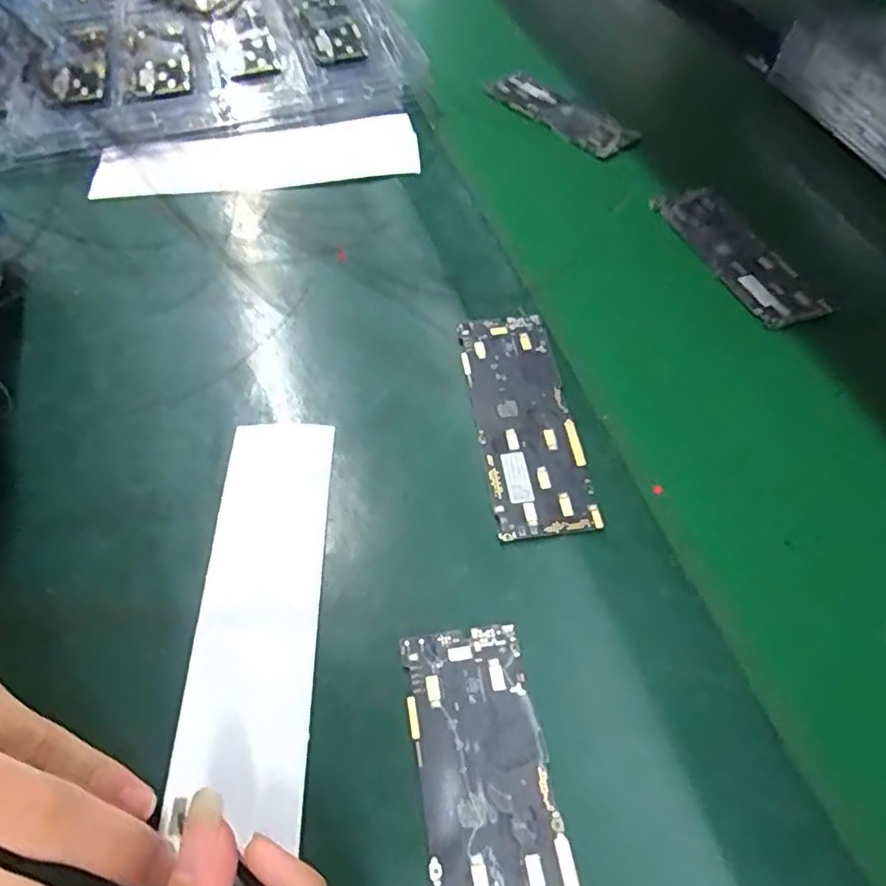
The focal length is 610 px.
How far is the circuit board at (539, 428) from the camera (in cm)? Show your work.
Edges: (505, 318), (552, 536)
Physical size ≈ 10.6 cm
Size in pixels = √((552 - 505)² + (536 - 318)²) = 223 px
Distance = focal length × physical size / size in pixels = 610 × 10.6 / 223 = 29.0 cm
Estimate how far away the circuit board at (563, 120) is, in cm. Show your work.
Edges: (499, 78), (626, 150)
Physical size ≈ 11.5 cm
Size in pixels = √((626 - 499)² + (150 - 78)²) = 146 px
Distance = focal length × physical size / size in pixels = 610 × 11.5 / 146 = 48.0 cm
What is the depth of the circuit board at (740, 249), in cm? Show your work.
Edges: (673, 193), (803, 321)
Physical size ≈ 11.1 cm
Size in pixels = √((803 - 673)² + (321 - 193)²) = 182 px
Distance = focal length × physical size / size in pixels = 610 × 11.1 / 182 = 37.2 cm
